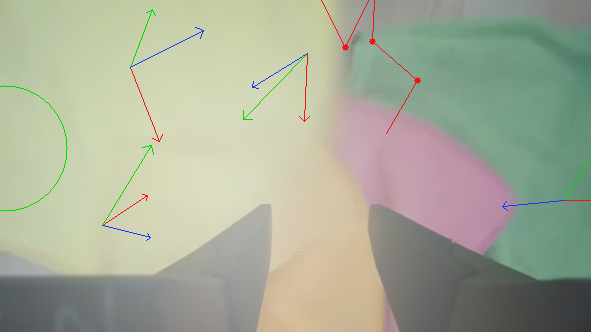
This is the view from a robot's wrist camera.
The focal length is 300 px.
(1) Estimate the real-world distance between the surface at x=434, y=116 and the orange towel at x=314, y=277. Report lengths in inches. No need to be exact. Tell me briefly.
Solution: About 5 inches, straight-line.
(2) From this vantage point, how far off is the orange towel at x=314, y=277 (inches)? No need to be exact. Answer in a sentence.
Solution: The camera is 6 inches from the orange towel at x=314, y=277.
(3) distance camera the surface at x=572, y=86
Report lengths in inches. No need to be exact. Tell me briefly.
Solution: Estimated at 7 inches.
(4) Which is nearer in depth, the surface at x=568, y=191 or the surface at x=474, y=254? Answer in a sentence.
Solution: The surface at x=474, y=254 is in front.
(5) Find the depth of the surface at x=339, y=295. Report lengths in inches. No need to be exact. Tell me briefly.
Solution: Depth: 6 inches.
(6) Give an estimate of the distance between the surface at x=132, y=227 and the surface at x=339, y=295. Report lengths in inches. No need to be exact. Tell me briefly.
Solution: Close to 5 inches.
